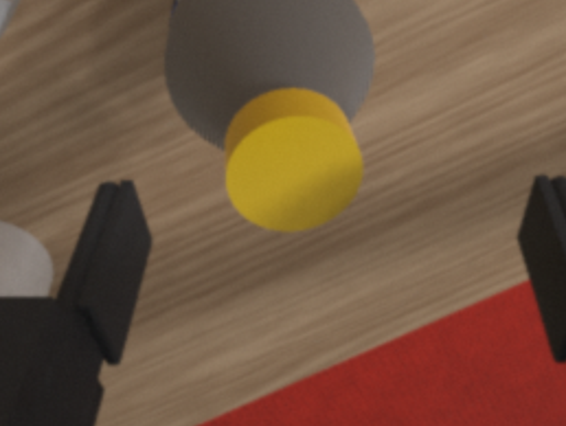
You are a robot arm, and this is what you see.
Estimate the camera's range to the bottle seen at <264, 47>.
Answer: ~0.143 metres
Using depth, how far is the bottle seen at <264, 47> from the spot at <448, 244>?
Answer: ~0.292 metres
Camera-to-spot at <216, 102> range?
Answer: ~0.148 metres
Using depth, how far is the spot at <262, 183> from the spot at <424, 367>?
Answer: ~1.525 metres
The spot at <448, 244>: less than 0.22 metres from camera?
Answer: No
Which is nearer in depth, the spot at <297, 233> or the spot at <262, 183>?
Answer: The spot at <262, 183>
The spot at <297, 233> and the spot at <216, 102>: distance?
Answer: ~0.240 metres
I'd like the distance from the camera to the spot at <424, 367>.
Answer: ~1.565 metres
